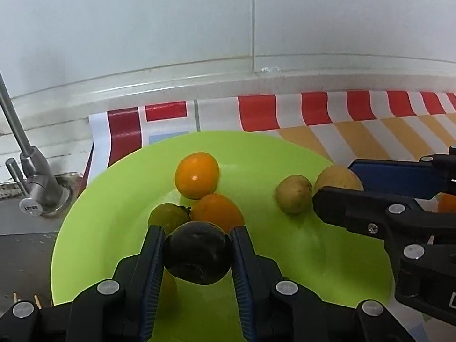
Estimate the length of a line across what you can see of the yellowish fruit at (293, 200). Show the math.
Actual size ~ 2.7 cm
Edges: (293, 175), (293, 214)
Apparent size = 214 - 175 = 39 px
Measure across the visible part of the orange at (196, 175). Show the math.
Actual size ~ 3.5 cm
Edges: (175, 185), (218, 165)
Apparent size = sqrt((218 - 175)**2 + (185 - 165)**2) = 47 px
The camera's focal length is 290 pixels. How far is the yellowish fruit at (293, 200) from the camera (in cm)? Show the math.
Depth = focal length * actual size / apparent size = 290 * 2.7 / 39 = 20.1 cm
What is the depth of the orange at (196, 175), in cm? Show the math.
Depth = focal length * actual size / apparent size = 290 * 3.5 / 47 = 21.6 cm
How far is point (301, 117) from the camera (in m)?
0.294
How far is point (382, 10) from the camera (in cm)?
25.6
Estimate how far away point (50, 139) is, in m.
0.291
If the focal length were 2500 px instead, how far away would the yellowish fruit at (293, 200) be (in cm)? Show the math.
Depth = focal length * actual size / apparent size = 2500 * 2.7 / 39 = 173.1 cm
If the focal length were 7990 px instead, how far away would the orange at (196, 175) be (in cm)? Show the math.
Depth = focal length * actual size / apparent size = 7990 * 3.5 / 47 = 595.0 cm
